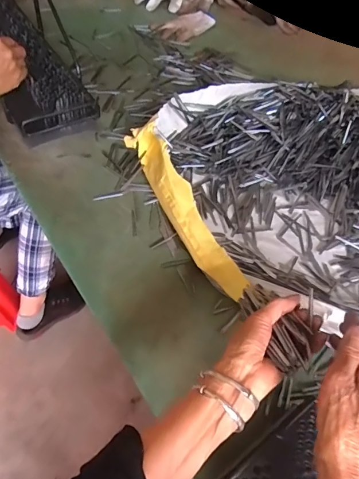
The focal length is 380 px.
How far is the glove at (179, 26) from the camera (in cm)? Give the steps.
Edge pixels: (161, 38), (213, 18)
True span ~ 15.3 cm
Span in pixels = sqrt((213 - 161)**2 + (38 - 18)**2) = 56 px
Distance from the camera = focal length * true span / span in pixels = 380 * 15.3 / 56 = 103.8 cm
